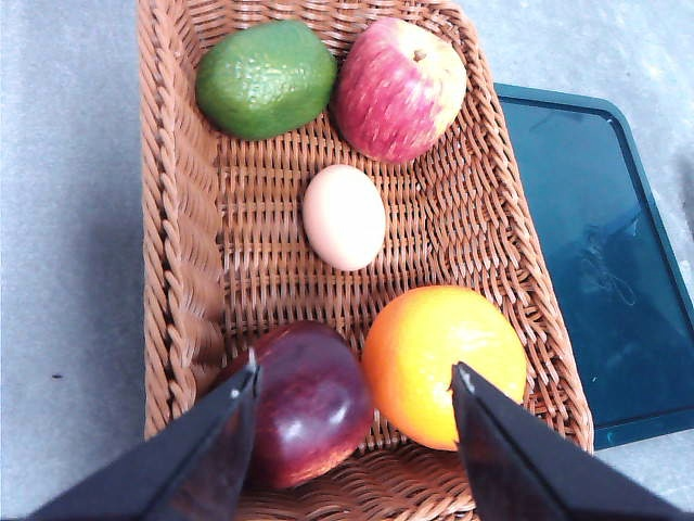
What distance separates point (78,313) from the camera in centimeters? Leave out the unit.
23.4

What distance separates the egg at (343,215) from the camera in centimeters? Leave out the unit.
25.4

What distance separates point (567,464) from the camera in centimeters? Leave out the unit.
8.1

What distance separates point (540,315) from the camera in centimeters? Leave out the unit.
26.0

What distance separates point (81,329) from the camera in centimeters? Leave out the unit.
23.3

What distance separates point (294,242) from the camera in centimeters? Leave out the unit.
27.5

